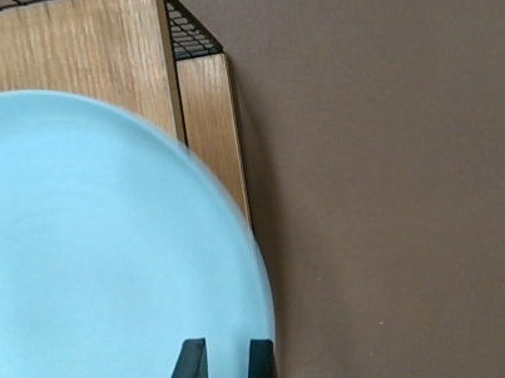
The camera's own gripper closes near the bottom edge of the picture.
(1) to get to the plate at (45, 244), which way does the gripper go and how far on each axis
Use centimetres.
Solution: left 7.7, then up 3.3, then forward 4.0
